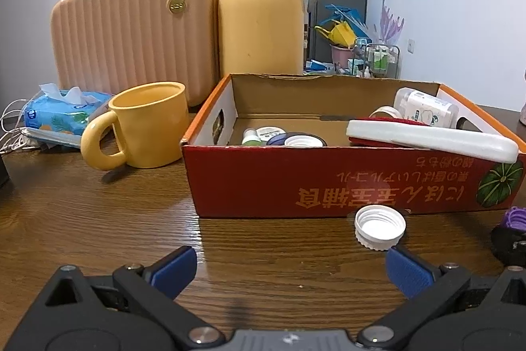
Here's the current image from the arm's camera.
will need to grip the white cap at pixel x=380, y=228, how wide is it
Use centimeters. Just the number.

4.1

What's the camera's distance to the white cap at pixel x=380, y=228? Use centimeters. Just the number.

22.3

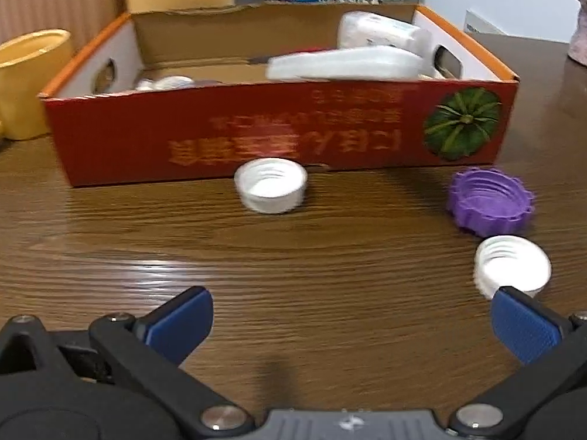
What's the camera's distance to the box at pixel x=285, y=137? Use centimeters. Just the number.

27.8

